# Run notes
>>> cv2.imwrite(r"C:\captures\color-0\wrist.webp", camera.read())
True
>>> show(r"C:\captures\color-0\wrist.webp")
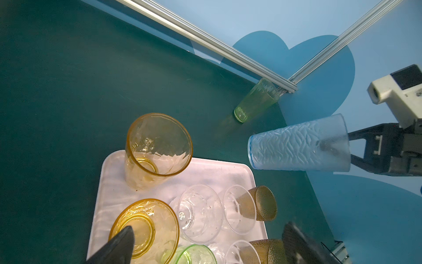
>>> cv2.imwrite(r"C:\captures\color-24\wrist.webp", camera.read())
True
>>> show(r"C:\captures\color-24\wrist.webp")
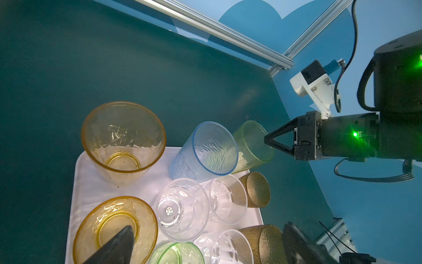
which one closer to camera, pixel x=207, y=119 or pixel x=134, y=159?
pixel x=134, y=159

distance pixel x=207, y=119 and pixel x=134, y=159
21.5 cm

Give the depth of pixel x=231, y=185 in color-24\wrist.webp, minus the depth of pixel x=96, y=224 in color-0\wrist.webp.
8.7 cm

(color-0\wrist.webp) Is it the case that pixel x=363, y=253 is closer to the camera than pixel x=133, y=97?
no

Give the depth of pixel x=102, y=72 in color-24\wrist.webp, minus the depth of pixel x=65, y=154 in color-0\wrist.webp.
7.8 cm

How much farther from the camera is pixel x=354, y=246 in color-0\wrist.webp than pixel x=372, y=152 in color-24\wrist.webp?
37.8 cm

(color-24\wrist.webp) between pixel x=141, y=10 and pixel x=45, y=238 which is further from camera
pixel x=141, y=10

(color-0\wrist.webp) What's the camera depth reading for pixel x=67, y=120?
25.1 cm

